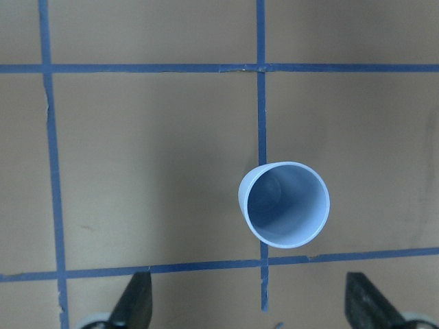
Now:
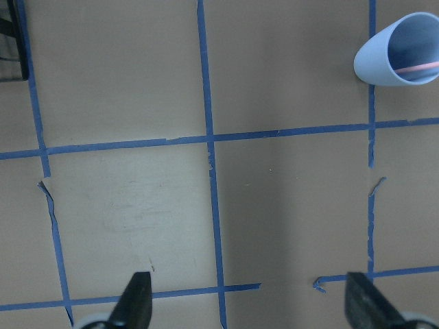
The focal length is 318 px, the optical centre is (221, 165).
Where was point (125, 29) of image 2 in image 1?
out of view
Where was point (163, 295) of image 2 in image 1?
out of view
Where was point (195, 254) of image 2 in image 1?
out of view
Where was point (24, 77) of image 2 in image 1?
out of view
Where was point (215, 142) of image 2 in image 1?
[70, 281]
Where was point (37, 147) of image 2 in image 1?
out of view
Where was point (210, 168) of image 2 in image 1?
[63, 312]
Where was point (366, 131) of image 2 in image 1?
[258, 268]
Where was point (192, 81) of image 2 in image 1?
[42, 206]
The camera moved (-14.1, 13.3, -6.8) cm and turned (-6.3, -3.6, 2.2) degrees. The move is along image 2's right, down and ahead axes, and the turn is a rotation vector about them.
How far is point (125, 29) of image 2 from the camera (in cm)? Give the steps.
Same point in image 1: out of view, so can't triangulate
Estimated depth ≈ 43.5 cm
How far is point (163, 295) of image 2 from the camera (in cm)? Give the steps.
Same point in image 1: out of view, so can't triangulate
Estimated depth ≈ 49.9 cm
